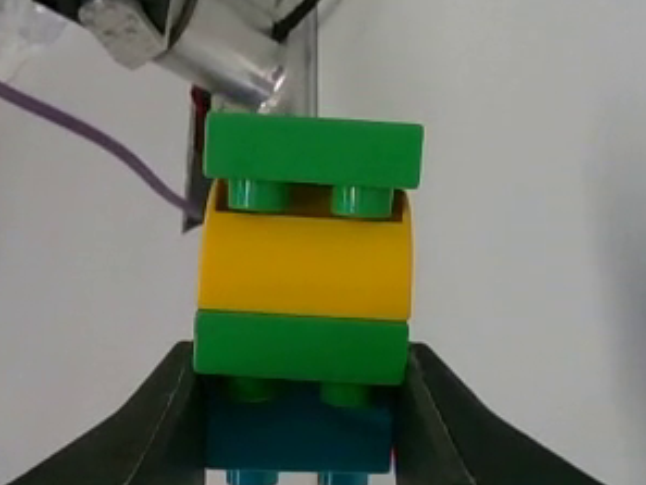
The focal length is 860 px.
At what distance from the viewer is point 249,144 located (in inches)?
4.90

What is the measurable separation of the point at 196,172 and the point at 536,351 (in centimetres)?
31.8

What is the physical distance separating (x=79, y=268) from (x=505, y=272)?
1.377ft

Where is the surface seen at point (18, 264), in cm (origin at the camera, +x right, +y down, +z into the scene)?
(-28.5, 2.0, 79.7)

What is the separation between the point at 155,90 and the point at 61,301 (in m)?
0.190

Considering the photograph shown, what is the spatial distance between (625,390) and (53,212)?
583mm

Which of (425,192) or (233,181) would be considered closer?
(233,181)

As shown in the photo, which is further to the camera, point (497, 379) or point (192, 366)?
point (497, 379)

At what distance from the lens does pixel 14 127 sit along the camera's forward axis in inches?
36.36

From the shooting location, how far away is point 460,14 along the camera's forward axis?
0.461m

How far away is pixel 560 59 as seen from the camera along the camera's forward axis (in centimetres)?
40.0

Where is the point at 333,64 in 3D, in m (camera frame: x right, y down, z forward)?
(0.007, -0.111, 0.532)

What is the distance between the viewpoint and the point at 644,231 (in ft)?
1.120

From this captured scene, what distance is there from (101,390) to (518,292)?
1.148 ft

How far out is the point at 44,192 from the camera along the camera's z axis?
2.635 feet

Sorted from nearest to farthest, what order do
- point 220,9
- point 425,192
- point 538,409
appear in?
point 538,409 → point 425,192 → point 220,9

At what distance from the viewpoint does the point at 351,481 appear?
13.8 cm

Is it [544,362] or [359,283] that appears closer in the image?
[359,283]

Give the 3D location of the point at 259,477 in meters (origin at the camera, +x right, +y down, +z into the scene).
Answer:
(-0.010, 0.038, 0.139)

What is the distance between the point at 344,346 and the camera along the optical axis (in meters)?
0.126

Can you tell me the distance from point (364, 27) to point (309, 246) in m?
0.419

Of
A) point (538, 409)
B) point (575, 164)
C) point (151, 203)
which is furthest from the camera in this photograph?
point (151, 203)

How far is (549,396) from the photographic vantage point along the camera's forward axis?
0.351m
